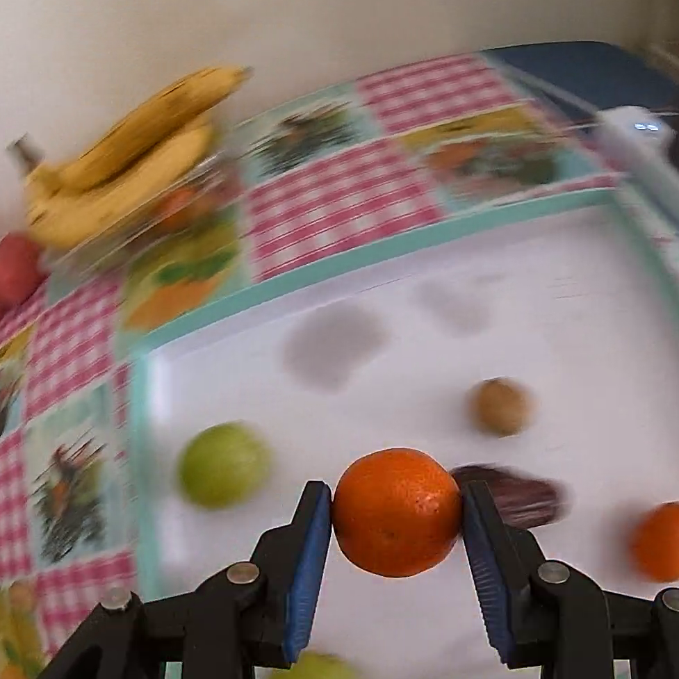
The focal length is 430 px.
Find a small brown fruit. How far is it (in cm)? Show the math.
Position in the image: (502, 405)
Endpoints: (468, 412), (534, 403)
Span in pixels = √((534 - 468)² + (412 - 403)²) = 67 px
True span ≈ 2.9 cm
Distance = focal length · true span / span in pixels = 430 · 2.9 / 67 = 18.6 cm
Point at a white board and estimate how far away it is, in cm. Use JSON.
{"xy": [533, 338], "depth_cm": 20.5}
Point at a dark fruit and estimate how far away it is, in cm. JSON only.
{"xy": [522, 497], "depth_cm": 15.7}
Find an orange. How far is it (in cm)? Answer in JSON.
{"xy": [397, 513], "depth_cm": 10.6}
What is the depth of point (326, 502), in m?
0.109
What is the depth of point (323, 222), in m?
0.259
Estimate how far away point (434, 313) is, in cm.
21.9
